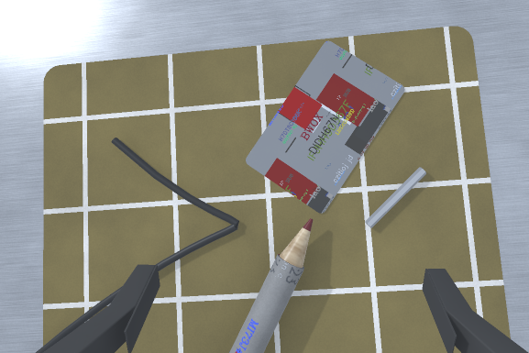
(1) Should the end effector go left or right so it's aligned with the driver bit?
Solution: Right
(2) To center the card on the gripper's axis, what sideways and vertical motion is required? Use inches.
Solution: 0.7 in right and 0.8 in up
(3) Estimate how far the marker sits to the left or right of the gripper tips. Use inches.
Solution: 0.5 in left
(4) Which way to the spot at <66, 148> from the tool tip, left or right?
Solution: Left
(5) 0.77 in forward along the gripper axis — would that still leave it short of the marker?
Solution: Yes
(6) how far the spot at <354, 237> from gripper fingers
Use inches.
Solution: 3.4 in
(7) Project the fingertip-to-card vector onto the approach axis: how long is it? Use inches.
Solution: 4.0 in
